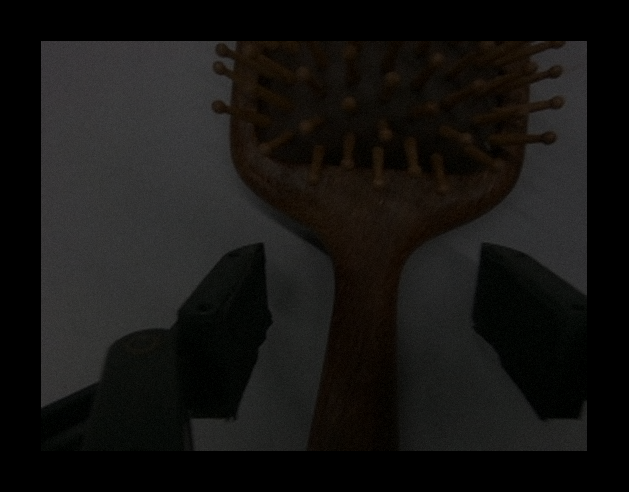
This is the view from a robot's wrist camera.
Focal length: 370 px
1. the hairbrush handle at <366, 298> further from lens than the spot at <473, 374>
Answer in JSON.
{"value": false}
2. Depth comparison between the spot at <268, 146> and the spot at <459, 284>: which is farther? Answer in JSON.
{"value": "spot at <459, 284>"}
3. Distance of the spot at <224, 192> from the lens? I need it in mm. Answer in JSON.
{"value_mm": 122}
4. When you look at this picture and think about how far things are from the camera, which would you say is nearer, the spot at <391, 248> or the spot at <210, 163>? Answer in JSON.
{"value": "spot at <391, 248>"}
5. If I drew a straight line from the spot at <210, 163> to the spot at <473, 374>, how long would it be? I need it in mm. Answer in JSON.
{"value_mm": 107}
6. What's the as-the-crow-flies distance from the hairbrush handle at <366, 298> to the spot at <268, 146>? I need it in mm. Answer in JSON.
{"value_mm": 44}
